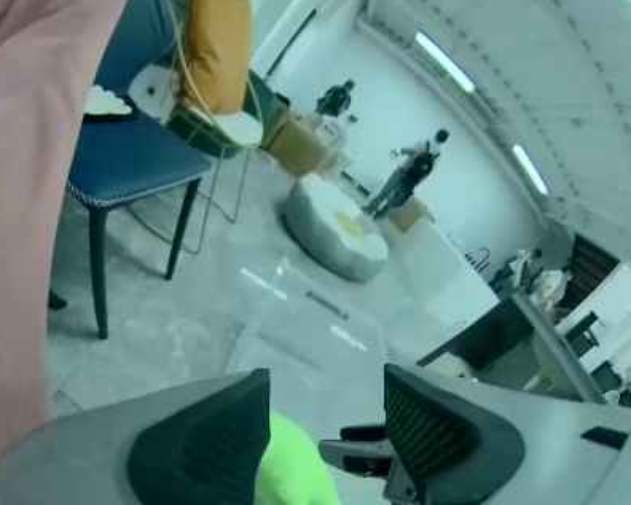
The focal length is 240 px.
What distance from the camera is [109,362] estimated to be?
1.517ft

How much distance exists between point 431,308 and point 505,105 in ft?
11.05

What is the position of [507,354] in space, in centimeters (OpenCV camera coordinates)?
(121.2, 65.1, 121.5)

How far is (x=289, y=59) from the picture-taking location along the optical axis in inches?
110.45

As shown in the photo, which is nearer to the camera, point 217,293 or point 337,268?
point 217,293

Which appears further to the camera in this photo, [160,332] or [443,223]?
[443,223]

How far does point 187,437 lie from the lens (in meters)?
0.06

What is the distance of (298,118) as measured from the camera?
2544 mm

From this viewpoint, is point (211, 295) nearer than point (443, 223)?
Yes

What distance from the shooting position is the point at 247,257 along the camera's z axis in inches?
43.58

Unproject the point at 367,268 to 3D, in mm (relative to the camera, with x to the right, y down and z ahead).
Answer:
(344, 107, 1576)

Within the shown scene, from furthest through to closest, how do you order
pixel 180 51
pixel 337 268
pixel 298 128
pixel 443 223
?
pixel 443 223, pixel 298 128, pixel 337 268, pixel 180 51

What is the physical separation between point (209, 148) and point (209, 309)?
1.30 metres

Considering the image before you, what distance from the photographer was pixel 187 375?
22.80 inches

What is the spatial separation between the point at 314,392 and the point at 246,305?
408mm

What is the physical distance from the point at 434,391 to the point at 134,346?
2.382ft

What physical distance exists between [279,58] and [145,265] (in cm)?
344.0

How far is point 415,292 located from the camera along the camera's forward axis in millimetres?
2292

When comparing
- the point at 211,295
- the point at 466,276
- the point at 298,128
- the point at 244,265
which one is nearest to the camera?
the point at 211,295

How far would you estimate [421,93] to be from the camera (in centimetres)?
378.2

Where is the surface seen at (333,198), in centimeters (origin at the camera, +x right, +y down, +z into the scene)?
(14.0, -41.4, 180.7)

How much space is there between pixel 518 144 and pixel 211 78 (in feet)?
16.02

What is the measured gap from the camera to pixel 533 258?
4.06m
